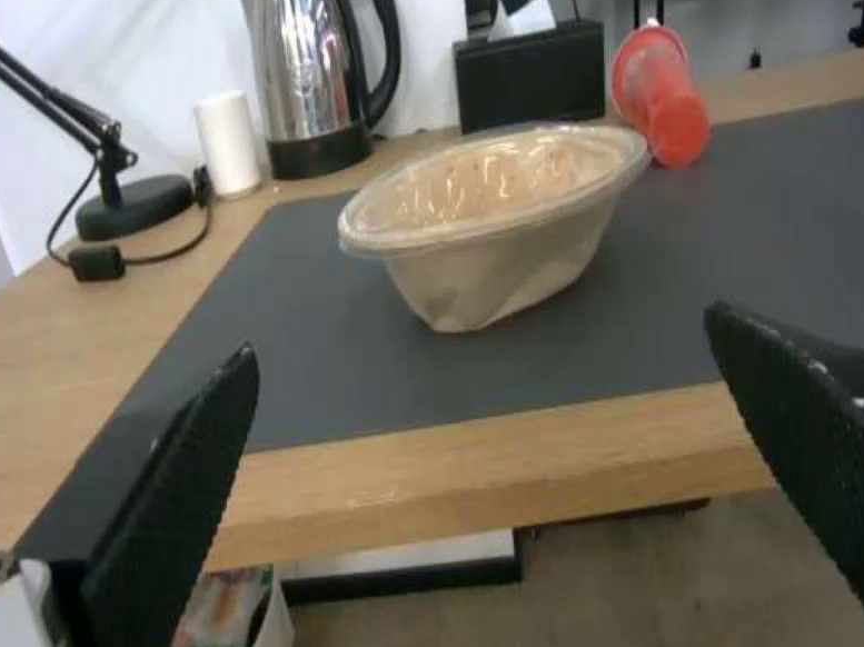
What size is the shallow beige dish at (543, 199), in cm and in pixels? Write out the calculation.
Physical size ≈ 16.7 cm
Endpoints: (388, 269), (646, 153)
Apparent size = √((646 - 388)² + (269 - 153)²) = 283 px
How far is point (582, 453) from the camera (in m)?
0.26
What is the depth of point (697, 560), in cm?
133.0
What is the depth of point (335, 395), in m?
0.33
